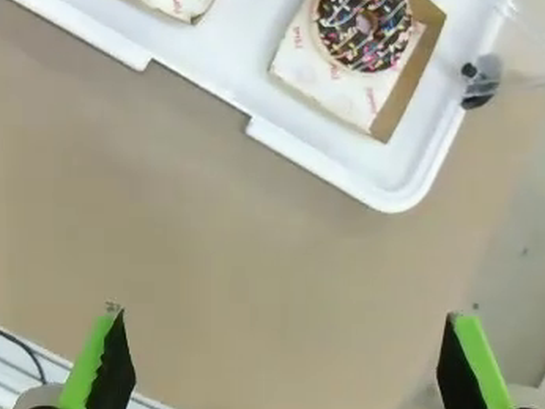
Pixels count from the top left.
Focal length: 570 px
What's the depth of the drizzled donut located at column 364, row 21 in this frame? 48.6 cm
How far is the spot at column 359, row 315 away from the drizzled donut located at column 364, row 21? 28.1 cm
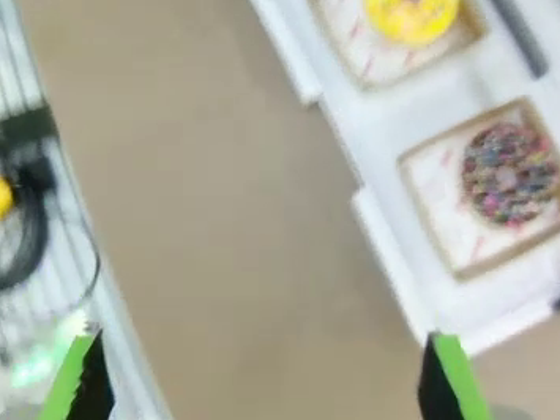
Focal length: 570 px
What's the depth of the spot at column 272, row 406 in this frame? 54.2 cm
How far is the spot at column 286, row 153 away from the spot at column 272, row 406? 24.7 cm
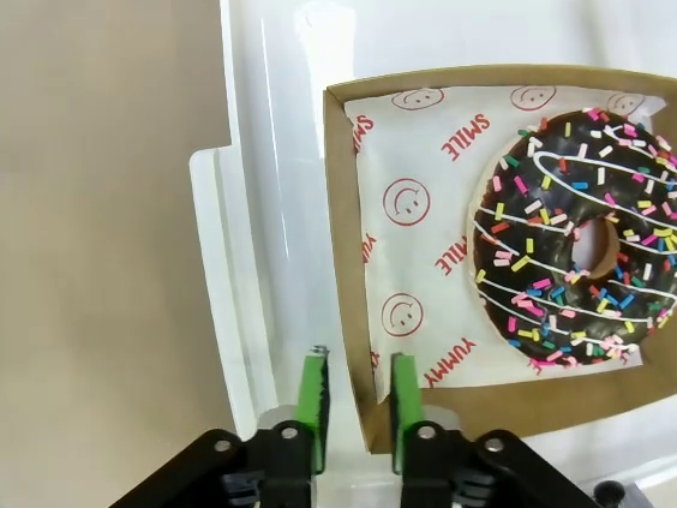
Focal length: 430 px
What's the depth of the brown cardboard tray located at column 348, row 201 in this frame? 15.1 cm
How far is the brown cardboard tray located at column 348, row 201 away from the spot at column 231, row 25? 7.7 cm
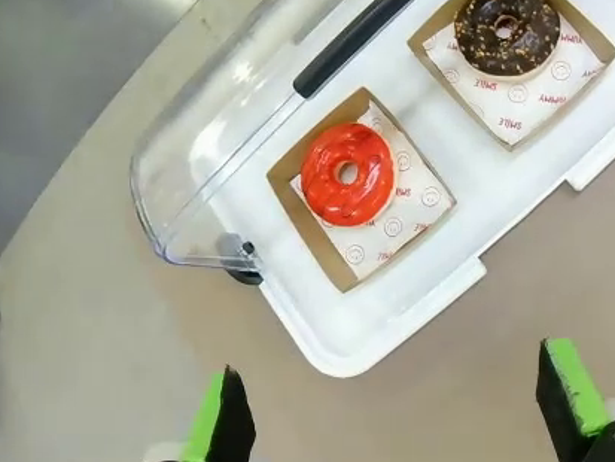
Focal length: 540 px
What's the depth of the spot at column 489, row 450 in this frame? 43.7 cm
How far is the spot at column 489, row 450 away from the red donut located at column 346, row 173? 28.5 cm
